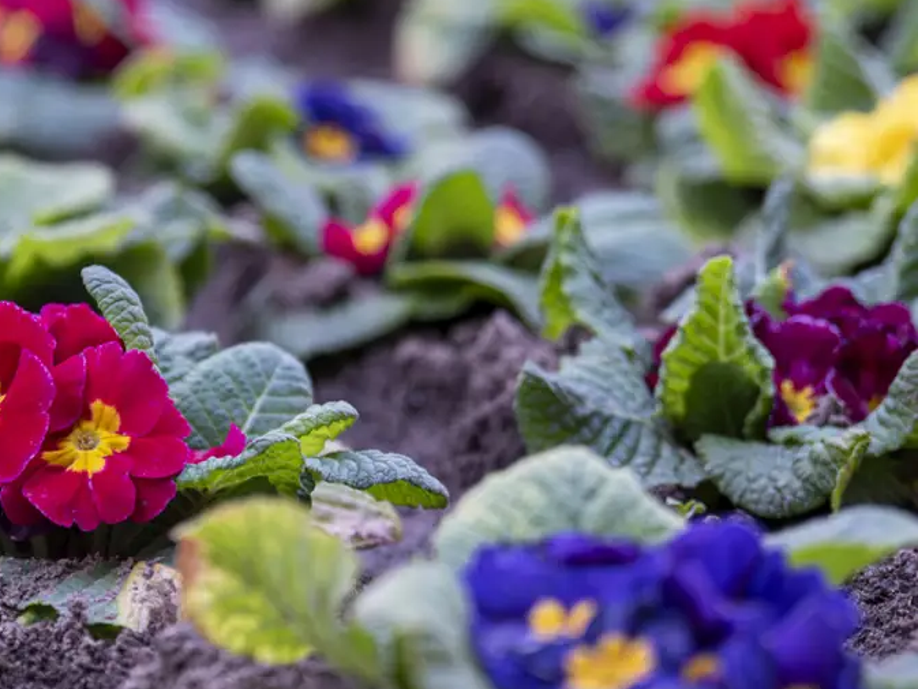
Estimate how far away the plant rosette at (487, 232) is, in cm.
112.8
